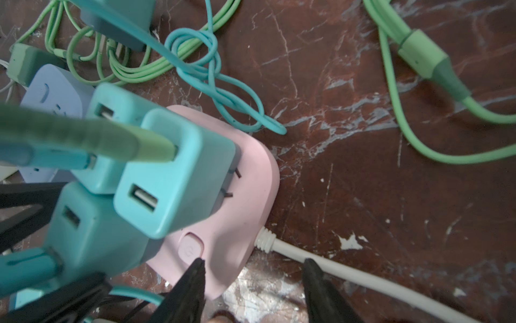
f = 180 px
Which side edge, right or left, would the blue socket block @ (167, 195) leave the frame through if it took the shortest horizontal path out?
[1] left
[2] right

1

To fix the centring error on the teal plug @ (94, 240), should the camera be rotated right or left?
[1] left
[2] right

1

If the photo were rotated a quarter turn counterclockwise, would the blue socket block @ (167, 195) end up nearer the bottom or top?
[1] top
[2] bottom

2

